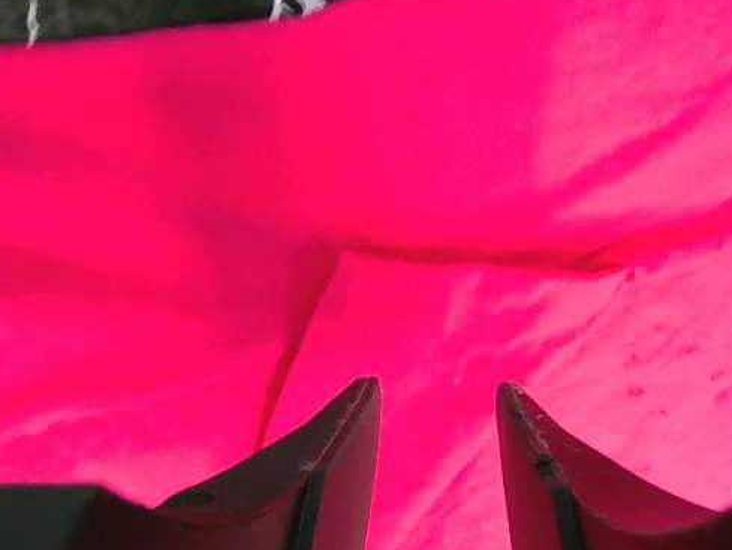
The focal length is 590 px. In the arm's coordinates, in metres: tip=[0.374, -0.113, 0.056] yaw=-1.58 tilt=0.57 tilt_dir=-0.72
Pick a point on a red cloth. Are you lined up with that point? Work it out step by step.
Red cloth: pixel (614, 186)
Spot straight below the gripper: (394, 335)
Gap right in the picture ~ 0.076 m
Gap up in the picture ~ 0.041 m
Picture right, in the arm's axes = (cos(yaw), sin(yaw)) = (cos(-1.58), sin(-1.58)) = (-0.009, -1.000)
Picture up, in the arm's axes = (-sin(yaw), cos(yaw)) = (1.000, -0.009)
Move = gap right * picture right + gap up * picture up = 0.076 * (-0.009, -1.000) + 0.041 * (1.000, -0.009) = (0.040, -0.076) m
Goal = tip + move = (0.374, -0.113) + (0.040, -0.076) = (0.414, -0.189) m
Length of the move = sqrt(0.040**2 + (-0.076)**2) = 0.086 m
Lined up (within 0.02 m)? 0.086 >= 0.02, so no
